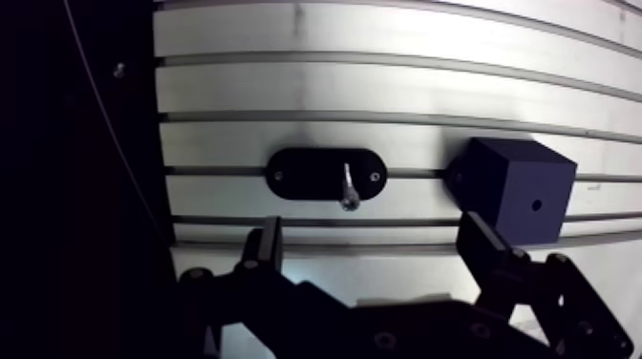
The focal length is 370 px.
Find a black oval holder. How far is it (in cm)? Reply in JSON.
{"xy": [320, 174], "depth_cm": 30.5}
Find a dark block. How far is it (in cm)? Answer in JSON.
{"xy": [511, 186], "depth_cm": 25.0}
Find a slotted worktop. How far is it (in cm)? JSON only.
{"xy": [382, 85], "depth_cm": 29.3}
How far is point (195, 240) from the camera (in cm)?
34.8
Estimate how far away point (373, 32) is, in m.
0.277
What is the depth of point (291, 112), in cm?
30.8
